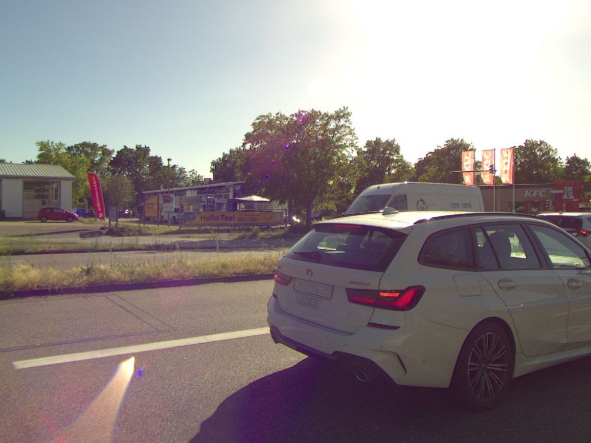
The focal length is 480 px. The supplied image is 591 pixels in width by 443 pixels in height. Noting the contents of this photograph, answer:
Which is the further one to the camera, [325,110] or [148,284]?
[325,110]

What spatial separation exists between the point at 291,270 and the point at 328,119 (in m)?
29.3

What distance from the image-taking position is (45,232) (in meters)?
27.2

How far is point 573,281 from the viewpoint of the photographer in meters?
4.60

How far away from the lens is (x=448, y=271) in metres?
3.78

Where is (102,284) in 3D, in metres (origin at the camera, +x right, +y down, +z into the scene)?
(-3.39, 1.06, 8.17)

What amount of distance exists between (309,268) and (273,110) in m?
30.9

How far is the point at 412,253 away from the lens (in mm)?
3637

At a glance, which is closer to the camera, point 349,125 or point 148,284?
point 148,284

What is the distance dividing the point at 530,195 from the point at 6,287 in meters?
80.0

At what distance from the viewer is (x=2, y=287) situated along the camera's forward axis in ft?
23.9

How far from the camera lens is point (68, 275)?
808 centimetres

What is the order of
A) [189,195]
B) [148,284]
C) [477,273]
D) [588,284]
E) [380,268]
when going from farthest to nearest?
[189,195]
[148,284]
[588,284]
[477,273]
[380,268]

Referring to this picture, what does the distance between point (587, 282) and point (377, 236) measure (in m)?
2.24

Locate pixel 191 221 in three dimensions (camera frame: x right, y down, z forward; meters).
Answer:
(-7.44, -0.03, 33.55)

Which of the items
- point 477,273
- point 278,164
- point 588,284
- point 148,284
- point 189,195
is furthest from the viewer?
point 189,195

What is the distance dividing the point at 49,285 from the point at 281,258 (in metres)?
5.30

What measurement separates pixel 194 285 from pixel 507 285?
594 centimetres

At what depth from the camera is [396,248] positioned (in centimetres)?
363

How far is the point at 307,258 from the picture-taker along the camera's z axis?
3.99 meters

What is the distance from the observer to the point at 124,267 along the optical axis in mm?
8811

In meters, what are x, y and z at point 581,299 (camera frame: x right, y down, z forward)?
(2.52, 0.67, 4.62)

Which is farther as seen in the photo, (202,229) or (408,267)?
(202,229)
